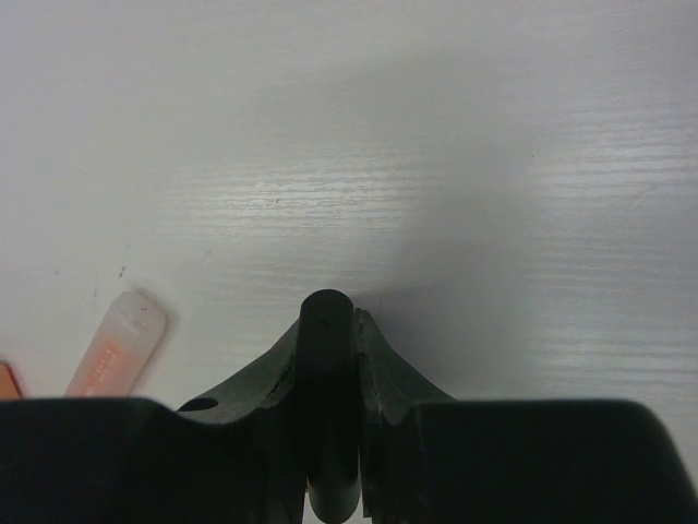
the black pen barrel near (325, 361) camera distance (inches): 3.8
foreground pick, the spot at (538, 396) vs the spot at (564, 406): spot at (564, 406)
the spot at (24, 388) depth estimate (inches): 8.3
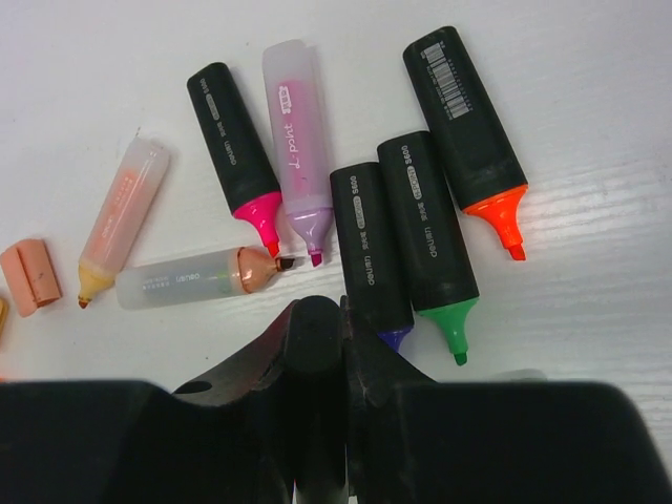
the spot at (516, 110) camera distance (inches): 6.7
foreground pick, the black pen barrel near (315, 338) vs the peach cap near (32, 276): black pen barrel
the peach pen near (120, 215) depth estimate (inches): 8.6
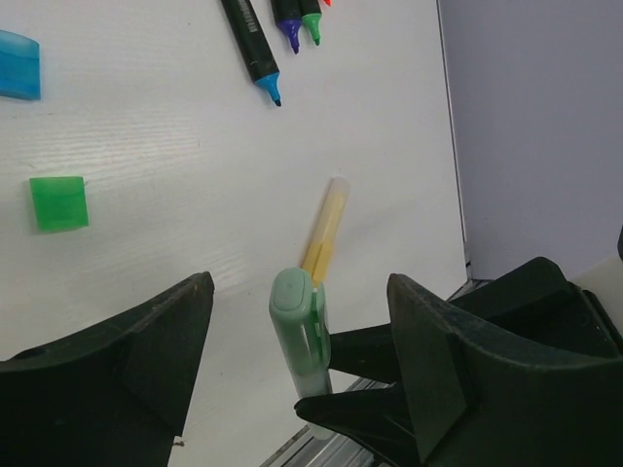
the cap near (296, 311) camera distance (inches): 5.0
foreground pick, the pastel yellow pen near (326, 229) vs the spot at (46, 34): spot at (46, 34)
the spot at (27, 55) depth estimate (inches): 8.1
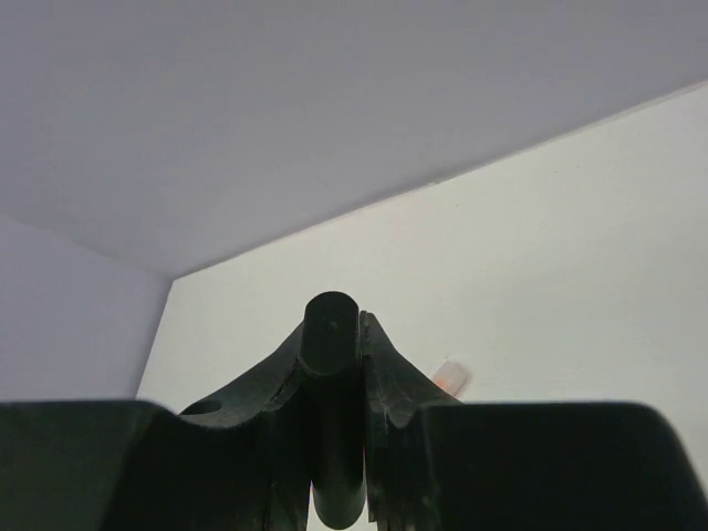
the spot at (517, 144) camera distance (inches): 16.2
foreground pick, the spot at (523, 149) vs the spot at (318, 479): spot at (318, 479)
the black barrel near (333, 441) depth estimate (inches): 3.9
